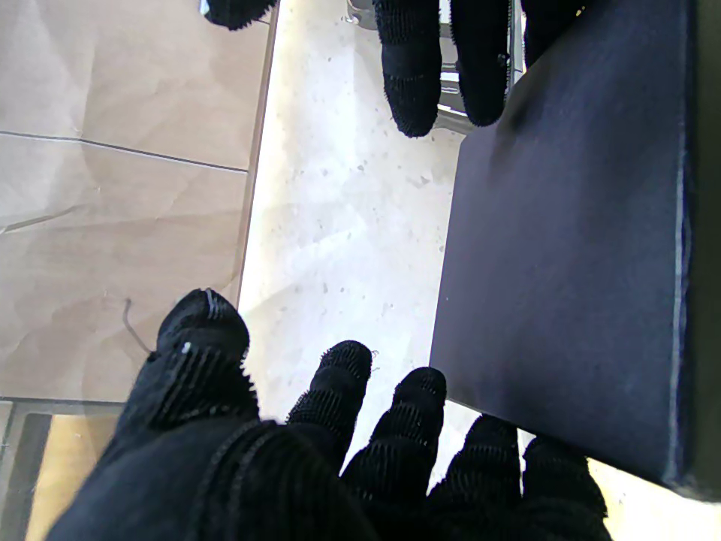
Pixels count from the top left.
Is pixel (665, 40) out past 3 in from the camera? yep
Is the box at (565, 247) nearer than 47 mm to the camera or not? nope
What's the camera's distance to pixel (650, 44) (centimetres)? 9.8 cm
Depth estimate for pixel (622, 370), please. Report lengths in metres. 0.090 m
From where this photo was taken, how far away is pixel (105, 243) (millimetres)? 371 mm
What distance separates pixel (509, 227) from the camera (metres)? 0.150 m
